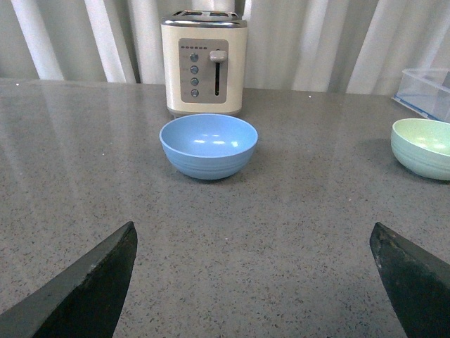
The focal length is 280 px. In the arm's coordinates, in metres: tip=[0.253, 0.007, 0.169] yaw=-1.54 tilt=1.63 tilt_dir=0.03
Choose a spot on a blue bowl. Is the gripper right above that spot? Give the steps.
Blue bowl: at (209, 146)
Where the gripper would land: below the image
Gap right in the image ≈ -0.032 m
Gap up in the image ≈ 0.355 m
Image right, in the arm's axes = (cos(yaw), sin(yaw)) = (cos(-1.54), sin(-1.54)) = (0.031, -1.000)
Image up, in the arm's axes = (-sin(yaw), cos(yaw)) = (1.000, 0.031)
Move = gap right * image right + gap up * image up = -0.032 * (0.031, -1.000) + 0.355 * (1.000, 0.031) = (0.354, 0.043) m
New position = tip + move = (0.253, 0.007) + (0.354, 0.043) = (0.607, 0.050) m
Distance to move = sqrt(0.354^2 + 0.043^2) = 0.357 m
Lined up (within 0.02 m)? 0.357 >= 0.02, so no
